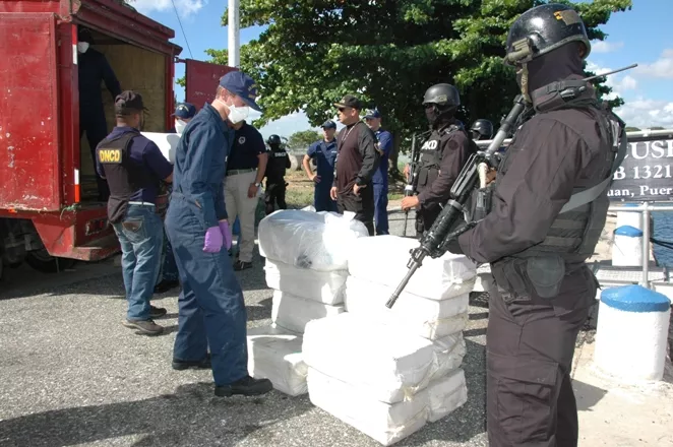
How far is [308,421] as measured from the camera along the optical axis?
3064mm

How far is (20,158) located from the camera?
501 cm

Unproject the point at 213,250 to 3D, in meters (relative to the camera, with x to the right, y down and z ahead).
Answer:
(-0.71, 0.16, 3.21)

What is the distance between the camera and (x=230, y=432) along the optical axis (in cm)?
295

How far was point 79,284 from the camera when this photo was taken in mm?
6020

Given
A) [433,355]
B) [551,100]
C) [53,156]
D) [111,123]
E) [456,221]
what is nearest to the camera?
[551,100]

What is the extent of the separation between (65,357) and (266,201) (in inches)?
254

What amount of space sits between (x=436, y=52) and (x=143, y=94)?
928cm

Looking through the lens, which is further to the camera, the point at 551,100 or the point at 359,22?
the point at 359,22

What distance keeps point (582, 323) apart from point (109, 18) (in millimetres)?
5001

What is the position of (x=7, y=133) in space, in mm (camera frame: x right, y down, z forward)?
(-2987, -817, 5008)

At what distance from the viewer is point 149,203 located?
176 inches

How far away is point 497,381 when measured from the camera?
2.13 metres

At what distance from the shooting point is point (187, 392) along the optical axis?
11.2 ft

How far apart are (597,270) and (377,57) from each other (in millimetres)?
10364

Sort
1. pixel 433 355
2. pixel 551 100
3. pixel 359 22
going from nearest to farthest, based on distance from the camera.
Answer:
1. pixel 551 100
2. pixel 433 355
3. pixel 359 22

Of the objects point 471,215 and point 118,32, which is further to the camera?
point 118,32

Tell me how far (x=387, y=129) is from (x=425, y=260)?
513 inches

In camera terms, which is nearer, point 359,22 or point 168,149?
point 168,149

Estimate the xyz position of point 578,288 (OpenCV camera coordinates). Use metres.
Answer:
(0.93, 0.25, 2.11)

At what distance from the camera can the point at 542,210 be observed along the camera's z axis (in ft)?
6.28

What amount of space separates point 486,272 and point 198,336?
292 cm

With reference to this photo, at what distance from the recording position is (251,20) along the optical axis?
1619cm
